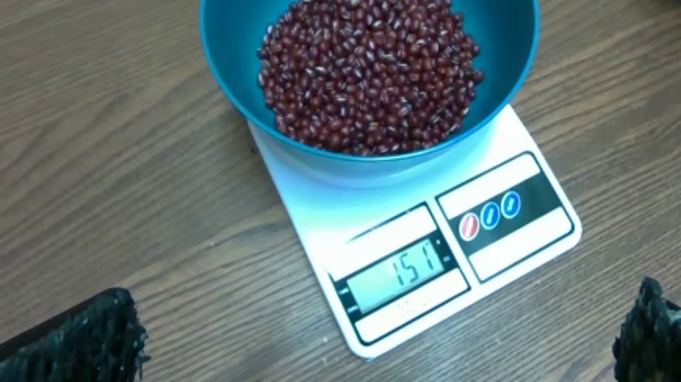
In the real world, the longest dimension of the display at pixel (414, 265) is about 51 mm.
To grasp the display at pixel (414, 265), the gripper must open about 21 mm.
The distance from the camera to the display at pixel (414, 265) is 287 mm.
